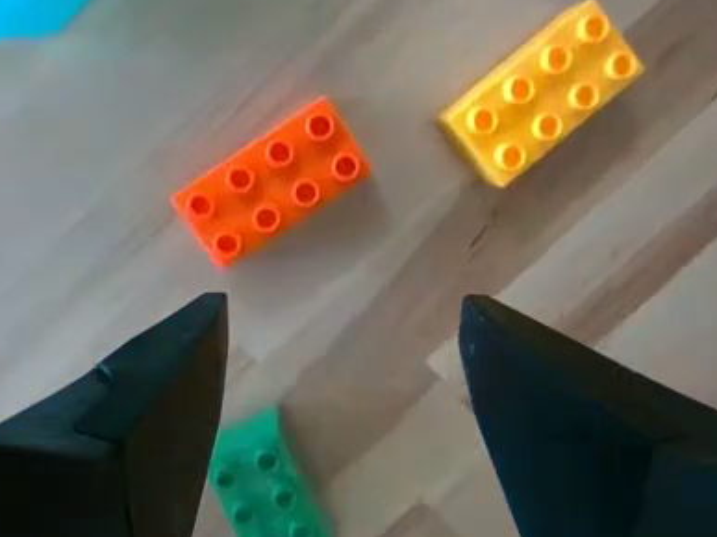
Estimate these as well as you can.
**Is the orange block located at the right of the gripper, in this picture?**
No.

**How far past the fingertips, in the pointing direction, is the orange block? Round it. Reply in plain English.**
Looks like 4 inches.

